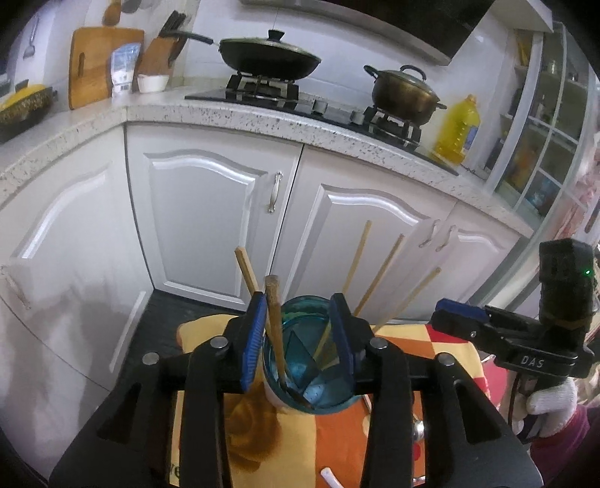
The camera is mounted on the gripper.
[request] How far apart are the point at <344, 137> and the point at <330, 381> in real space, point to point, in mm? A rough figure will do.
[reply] Approx. 422 mm.
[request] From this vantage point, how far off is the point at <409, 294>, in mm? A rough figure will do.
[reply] Approx. 788 mm.
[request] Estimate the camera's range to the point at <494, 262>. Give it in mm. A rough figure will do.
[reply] Approx. 678 mm.
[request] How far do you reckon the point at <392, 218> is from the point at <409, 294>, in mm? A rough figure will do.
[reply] Approx. 379 mm.
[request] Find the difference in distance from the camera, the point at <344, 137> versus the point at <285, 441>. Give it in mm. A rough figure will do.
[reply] Approx. 196 mm.
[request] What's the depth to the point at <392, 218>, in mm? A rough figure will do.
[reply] Approx. 571 mm.
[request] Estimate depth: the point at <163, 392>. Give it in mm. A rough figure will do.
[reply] Approx. 58 mm.
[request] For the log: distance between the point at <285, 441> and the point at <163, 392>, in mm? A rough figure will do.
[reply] Approx. 269 mm.
